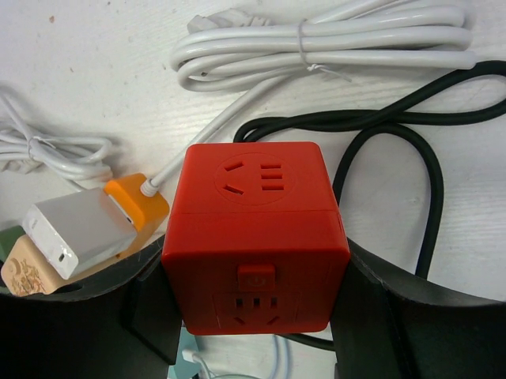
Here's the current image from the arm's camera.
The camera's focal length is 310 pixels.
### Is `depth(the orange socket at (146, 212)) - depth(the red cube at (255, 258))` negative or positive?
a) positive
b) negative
a) positive

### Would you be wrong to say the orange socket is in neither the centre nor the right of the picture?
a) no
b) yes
a) no

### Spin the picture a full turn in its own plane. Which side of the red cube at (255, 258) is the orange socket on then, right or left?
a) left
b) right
a) left

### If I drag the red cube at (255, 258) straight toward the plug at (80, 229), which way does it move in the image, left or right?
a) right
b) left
b) left

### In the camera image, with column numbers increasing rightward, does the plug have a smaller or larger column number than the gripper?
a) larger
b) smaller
b) smaller

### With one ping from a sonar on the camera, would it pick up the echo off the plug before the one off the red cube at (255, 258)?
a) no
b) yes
a) no

